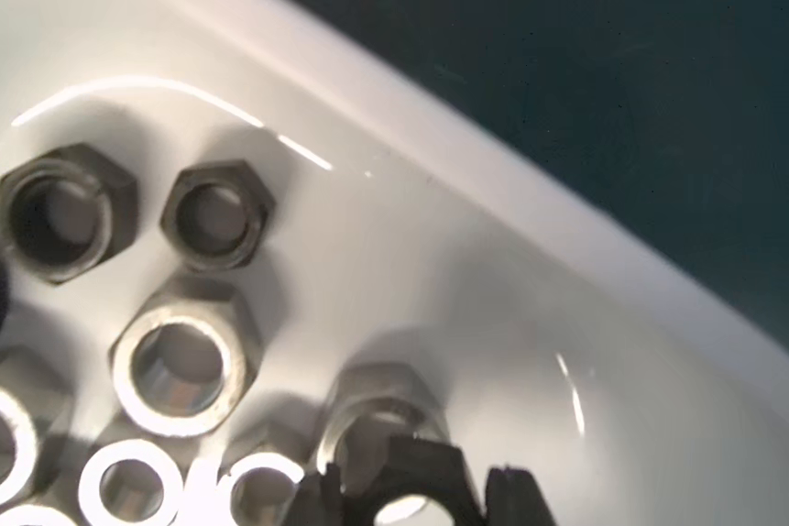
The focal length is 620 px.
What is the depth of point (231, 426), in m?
0.123
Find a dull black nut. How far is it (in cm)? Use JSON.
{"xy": [222, 202], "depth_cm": 11.6}
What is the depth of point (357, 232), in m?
0.122
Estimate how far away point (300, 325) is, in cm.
12.2
